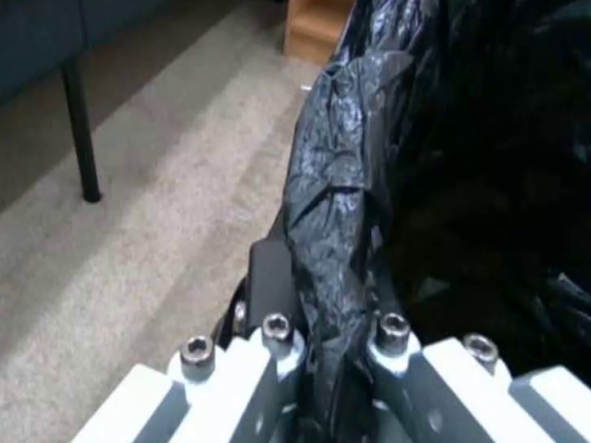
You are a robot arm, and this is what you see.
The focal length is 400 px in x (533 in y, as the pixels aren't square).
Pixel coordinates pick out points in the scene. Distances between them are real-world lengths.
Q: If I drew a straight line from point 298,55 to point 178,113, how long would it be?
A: 40.4 cm
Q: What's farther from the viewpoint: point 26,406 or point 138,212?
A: point 138,212
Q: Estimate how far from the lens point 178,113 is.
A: 83.2 cm
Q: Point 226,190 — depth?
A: 70.6 cm
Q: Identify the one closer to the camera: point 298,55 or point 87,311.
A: point 87,311
